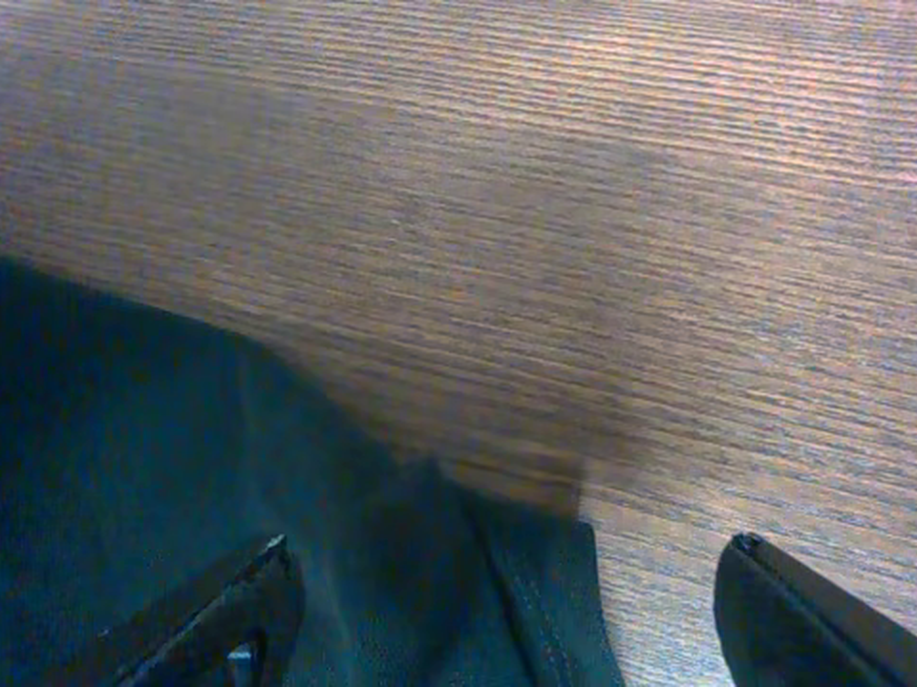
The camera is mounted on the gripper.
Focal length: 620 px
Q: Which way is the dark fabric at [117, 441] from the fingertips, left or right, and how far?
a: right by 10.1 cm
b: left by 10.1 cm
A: b
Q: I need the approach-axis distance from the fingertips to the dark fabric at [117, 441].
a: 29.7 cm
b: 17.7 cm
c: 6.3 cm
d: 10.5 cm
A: c
